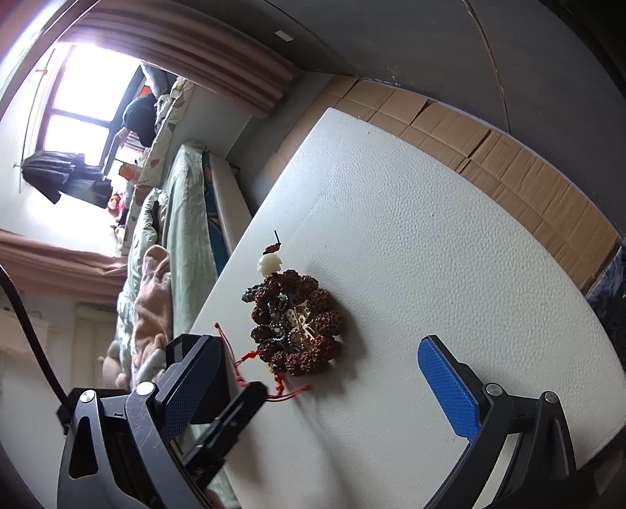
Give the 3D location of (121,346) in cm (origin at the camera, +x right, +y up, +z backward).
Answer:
(-124.1, -48.7, -109.8)

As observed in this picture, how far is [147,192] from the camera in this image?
138.5 cm

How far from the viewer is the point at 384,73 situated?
644 millimetres

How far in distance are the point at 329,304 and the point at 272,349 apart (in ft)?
0.20

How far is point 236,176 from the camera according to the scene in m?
1.43

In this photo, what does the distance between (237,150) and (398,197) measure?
1.69 meters

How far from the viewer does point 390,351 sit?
138 millimetres

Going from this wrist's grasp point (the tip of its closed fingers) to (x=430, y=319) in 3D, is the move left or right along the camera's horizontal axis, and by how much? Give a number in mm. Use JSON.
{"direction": "right", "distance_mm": 63}

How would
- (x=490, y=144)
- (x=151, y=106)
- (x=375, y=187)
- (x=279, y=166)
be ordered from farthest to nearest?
1. (x=151, y=106)
2. (x=279, y=166)
3. (x=490, y=144)
4. (x=375, y=187)

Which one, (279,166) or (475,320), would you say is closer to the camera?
(475,320)

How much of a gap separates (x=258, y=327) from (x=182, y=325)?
353 mm

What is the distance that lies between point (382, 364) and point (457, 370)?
0.07 m

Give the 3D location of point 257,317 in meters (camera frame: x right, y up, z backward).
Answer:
(-0.050, -0.041, -0.198)

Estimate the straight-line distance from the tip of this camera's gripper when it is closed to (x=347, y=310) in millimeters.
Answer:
44

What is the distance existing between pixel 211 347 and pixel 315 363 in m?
0.08

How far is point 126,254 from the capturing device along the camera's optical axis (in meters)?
1.62

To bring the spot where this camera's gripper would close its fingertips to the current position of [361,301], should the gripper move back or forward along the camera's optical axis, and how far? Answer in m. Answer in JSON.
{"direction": "forward", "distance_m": 0.031}

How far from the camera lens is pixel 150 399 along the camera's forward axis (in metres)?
0.06

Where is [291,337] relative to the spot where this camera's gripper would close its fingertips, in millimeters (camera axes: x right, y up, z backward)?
(-21, -18, -57)

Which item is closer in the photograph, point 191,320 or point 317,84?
point 191,320

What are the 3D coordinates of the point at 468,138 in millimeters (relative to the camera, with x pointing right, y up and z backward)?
(419, 361, -496)

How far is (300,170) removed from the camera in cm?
23.5

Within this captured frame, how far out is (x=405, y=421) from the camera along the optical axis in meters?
0.12

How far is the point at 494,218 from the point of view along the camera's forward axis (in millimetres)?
102

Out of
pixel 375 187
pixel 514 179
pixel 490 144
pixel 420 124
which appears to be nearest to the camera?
pixel 375 187

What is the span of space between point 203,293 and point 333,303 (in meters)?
0.44
